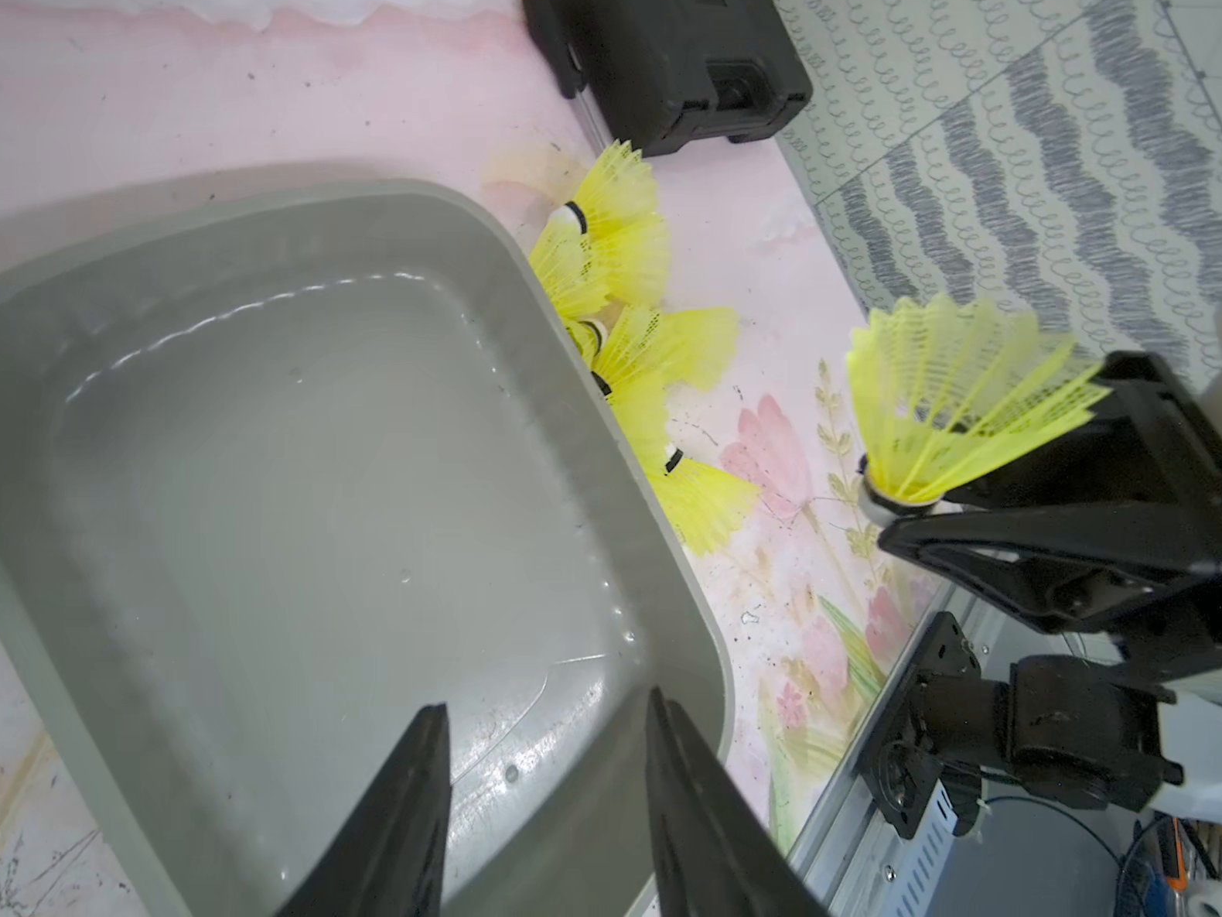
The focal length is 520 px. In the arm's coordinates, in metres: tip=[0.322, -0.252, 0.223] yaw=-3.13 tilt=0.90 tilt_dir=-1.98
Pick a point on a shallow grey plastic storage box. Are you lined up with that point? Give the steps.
Shallow grey plastic storage box: pixel (279, 473)
Spot straight below the gripper: (367, 668)
Error right in the picture ≈ -0.053 m
Error up in the picture ≈ 0.088 m
Picture right, in the arm's axes = (cos(yaw), sin(yaw)) = (cos(-3.13), sin(-3.13)) = (-1.000, -0.012)
Picture up, in the arm's axes = (-sin(yaw), cos(yaw)) = (0.012, -1.000)
Move = error right × picture right + error up × picture up = -0.053 × (-1.000, -0.012) + 0.088 × (0.012, -1.000) = (0.054, -0.087) m
New position = tip + move = (0.322, -0.252) + (0.054, -0.087) = (0.376, -0.339) m
Distance to move = √(0.054² + (-0.087)²) = 0.102 m
Lined up (within 0.02 m)? 0.102 ≥ 0.02, so no
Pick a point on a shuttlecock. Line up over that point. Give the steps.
Shuttlecock: pixel (971, 386)
Spot straight below the gripper: (367, 668)
Error right in the picture ≈ 0.135 m
Error up in the picture ≈ 0.083 m
Picture right, in the arm's axes = (cos(yaw), sin(yaw)) = (cos(-3.13), sin(-3.13)) = (-1.000, -0.012)
Picture up, in the arm's axes = (-sin(yaw), cos(yaw)) = (0.012, -1.000)
Move = error right × picture right + error up × picture up = 0.135 × (-1.000, -0.012) + 0.083 × (0.012, -1.000) = (-0.134, -0.085) m
New position = tip + move = (0.322, -0.252) + (-0.134, -0.085) = (0.188, -0.337) m
Distance to move = √((-0.134)² + (-0.085)²) = 0.159 m
Lined up to begin with (within 0.02 m)? 0.159 ≥ 0.02, so no
